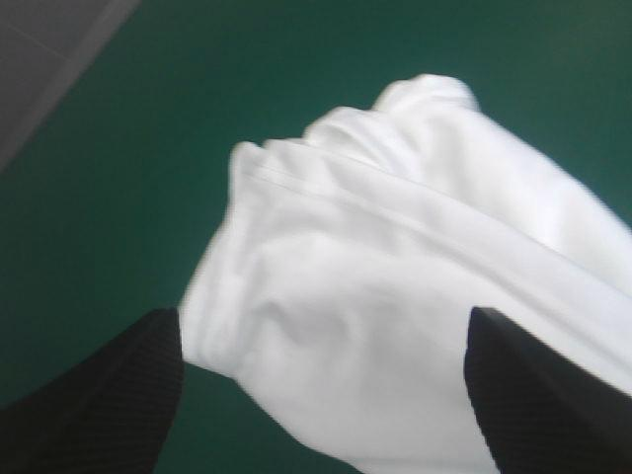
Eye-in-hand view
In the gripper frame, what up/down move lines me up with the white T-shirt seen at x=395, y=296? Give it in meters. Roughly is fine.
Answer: 0.06 m down
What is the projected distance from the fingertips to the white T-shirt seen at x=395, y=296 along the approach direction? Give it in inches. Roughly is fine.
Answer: 5 in
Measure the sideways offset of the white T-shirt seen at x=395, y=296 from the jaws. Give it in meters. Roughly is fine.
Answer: 0.04 m right
